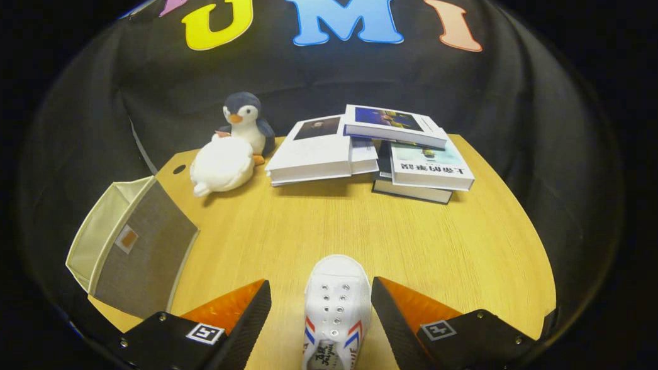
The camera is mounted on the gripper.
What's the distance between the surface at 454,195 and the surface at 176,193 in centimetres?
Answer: 75.2 centimeters.
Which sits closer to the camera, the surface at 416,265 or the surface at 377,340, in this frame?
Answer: The surface at 377,340.
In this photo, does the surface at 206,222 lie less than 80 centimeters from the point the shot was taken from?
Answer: Yes.
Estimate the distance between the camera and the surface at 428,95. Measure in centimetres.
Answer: 60.5 centimeters.
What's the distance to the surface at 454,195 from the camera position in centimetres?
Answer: 38.6 centimeters.
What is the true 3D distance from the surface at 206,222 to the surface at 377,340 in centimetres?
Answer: 42.0 centimeters.
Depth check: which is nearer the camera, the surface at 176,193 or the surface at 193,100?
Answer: The surface at 176,193.
